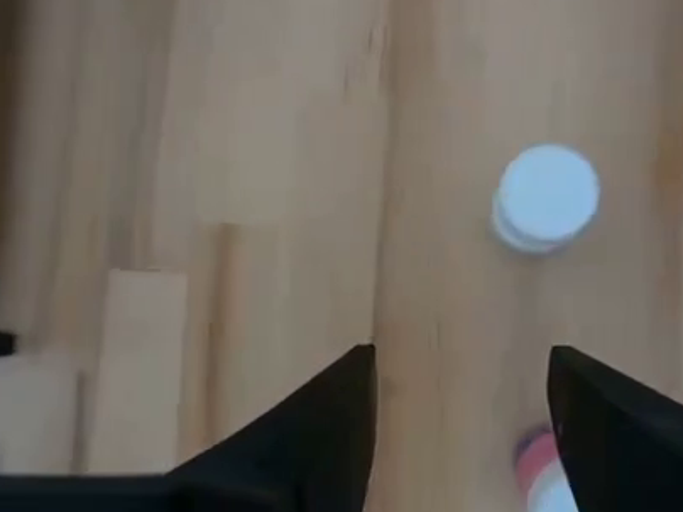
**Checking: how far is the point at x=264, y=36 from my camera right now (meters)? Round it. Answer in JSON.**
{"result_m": 0.28}

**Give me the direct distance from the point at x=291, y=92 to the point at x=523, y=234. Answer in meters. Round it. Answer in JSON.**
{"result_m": 0.15}

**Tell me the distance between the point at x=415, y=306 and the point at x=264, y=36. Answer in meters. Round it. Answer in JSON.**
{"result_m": 0.15}

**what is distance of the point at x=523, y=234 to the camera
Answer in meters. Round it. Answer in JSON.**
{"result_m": 0.18}

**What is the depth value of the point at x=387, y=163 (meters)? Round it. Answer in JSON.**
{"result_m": 0.27}

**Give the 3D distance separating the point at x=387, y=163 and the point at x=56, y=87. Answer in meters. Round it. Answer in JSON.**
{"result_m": 0.18}

